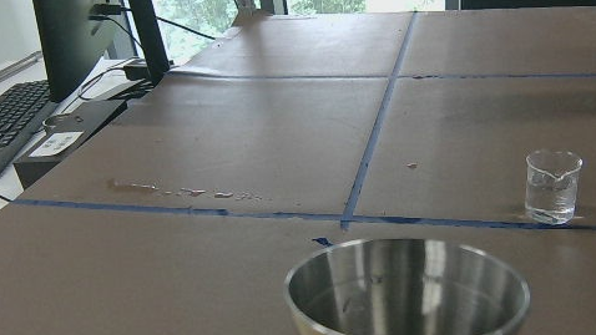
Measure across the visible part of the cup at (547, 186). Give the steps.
Physical size ≈ 4.5 cm
Edge pixels: (527, 186), (576, 187)
Apparent size = √((576 − 527)² + (187 − 186)²) = 49 px
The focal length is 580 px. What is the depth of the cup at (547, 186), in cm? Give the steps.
Depth = focal length × physical size ÷ apparent size = 580 × 4.5 ÷ 49 = 53.3 cm
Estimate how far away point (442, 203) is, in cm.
60.5
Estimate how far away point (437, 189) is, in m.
0.630
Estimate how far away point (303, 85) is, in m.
0.933
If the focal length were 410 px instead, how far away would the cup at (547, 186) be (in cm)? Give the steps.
Depth = focal length × physical size ÷ apparent size = 410 × 4.5 ÷ 49 = 37.7 cm
